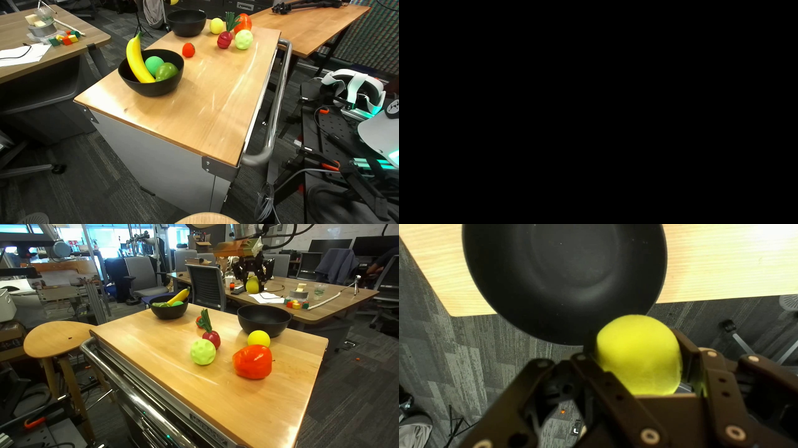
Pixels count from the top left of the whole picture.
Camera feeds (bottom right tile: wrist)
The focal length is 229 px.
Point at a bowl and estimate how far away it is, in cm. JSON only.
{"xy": [573, 258], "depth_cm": 25.4}
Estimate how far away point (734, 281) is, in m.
0.26
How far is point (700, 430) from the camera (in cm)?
7.8
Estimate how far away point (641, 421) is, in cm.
7.4
